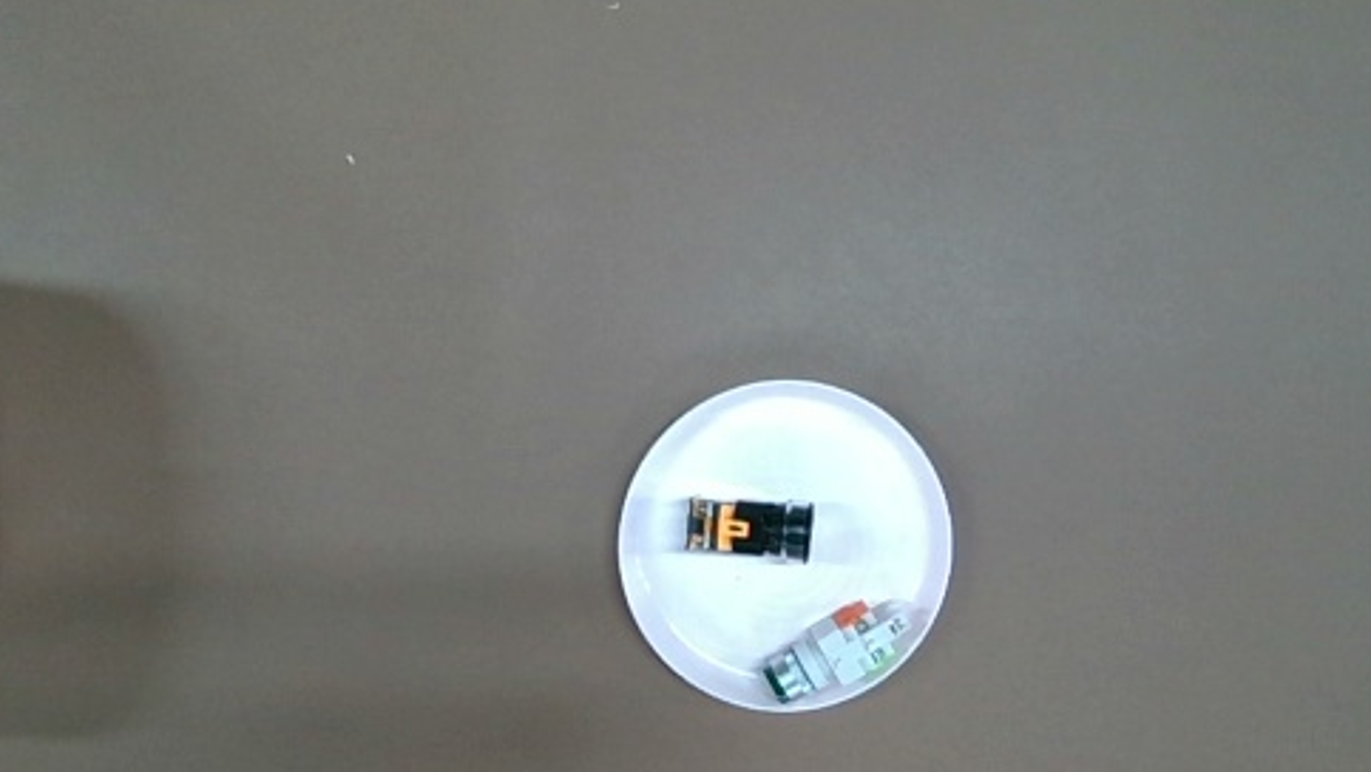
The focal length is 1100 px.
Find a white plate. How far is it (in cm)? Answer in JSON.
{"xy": [770, 441], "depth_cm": 61.5}
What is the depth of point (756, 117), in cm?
60.3
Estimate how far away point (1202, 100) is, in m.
0.601
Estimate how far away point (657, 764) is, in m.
0.637
